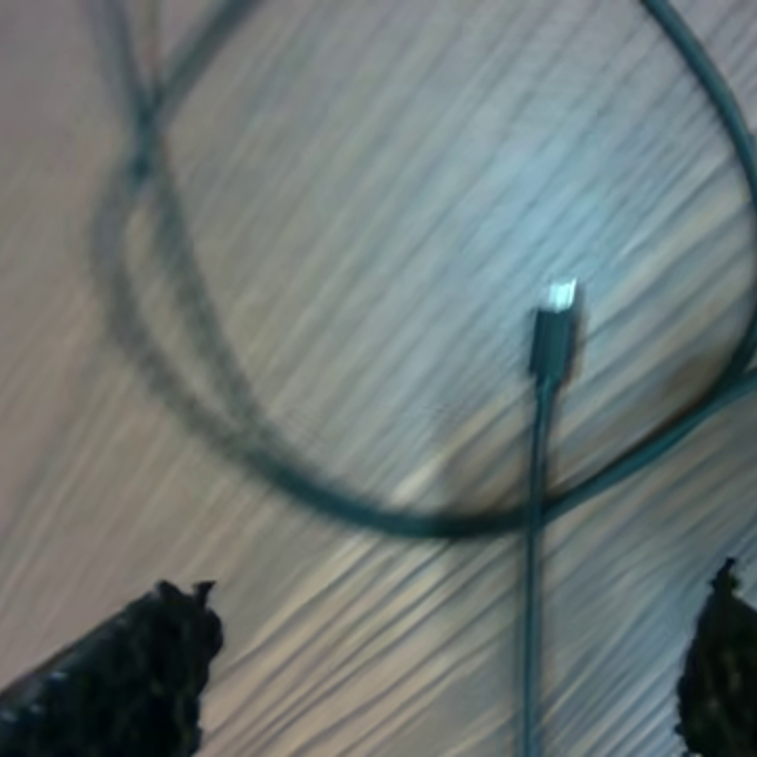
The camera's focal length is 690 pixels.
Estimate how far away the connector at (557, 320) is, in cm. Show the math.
Physical size ≈ 3.0 cm
Edges: (550, 388), (561, 283)
Size in pixels = sqrt((561 - 550)^2 + (388 - 283)^2) = 106 px
Depth = focal length * physical size / size in pixels = 690 * 3.0 / 106 = 19.5 cm
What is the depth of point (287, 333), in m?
0.21
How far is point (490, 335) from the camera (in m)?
0.20
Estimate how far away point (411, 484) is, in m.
0.21
